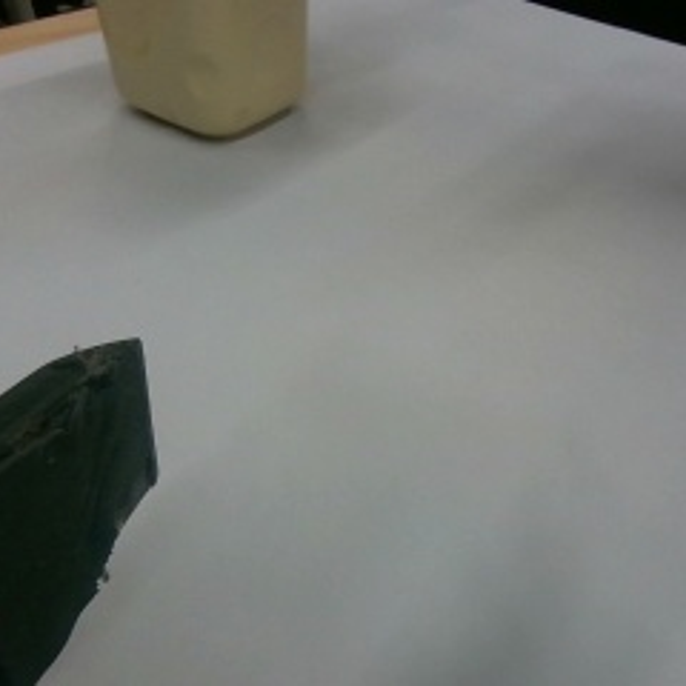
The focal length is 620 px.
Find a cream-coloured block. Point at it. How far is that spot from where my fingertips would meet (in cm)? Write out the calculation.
Where the fingertips would meet: pixel (453, 384), depth ≈ 11.4 cm
Cream-coloured block: pixel (210, 55), depth ≈ 28.3 cm
Ahead = object depth - fingertip depth = 28.3 - 11.4 = 16.9 cm
Right of the fingertips ≈ -9.7 cm
Down from the fingertips ≈ -13.9 cm
Straight-line distance = √(ahead² + right² + down²) = √(16.9² + (-9.7)² + (-13.9)²) = 23.9 cm
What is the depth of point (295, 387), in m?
0.21
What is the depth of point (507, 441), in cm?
19.9
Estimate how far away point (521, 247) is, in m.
0.28
